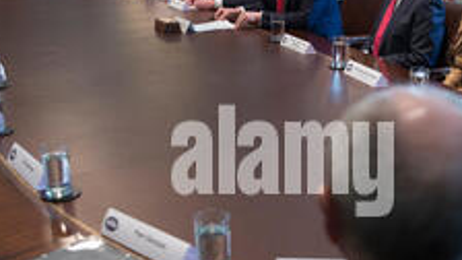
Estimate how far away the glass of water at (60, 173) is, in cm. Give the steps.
Edges: (58, 150), (58, 202)
Physical size ≈ 13.0 cm
Apparent size = 202 − 150 = 52 px
Focal length ≈ 660 px
Depth = focal length × physical size / apparent size = 660 × 13.0 / 52 = 165.0 cm
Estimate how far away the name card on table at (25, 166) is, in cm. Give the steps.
Edges: (8, 152), (44, 186)
Physical size ≈ 13.1 cm
Apparent size = √((44 − 8)² + (186 − 152)²) = 50 px
Depth = focal length × physical size / apparent size = 660 × 13.1 / 50 = 172.9 cm
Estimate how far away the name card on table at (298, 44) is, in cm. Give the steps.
Edges: (280, 40), (315, 52)
Physical size ≈ 19.0 cm
Apparent size = √((315 − 280)² + (52 − 40)²) = 37 px
Depth = focal length × physical size / apparent size = 660 × 19.0 / 37 = 338.9 cm
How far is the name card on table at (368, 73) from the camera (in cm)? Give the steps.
Edges: (345, 66), (387, 83)
Physical size ≈ 18.7 cm
Apparent size = √((387 − 345)² + (83 − 66)²) = 45 px
Depth = focal length × physical size / apparent size = 660 × 18.7 / 45 = 274.3 cm
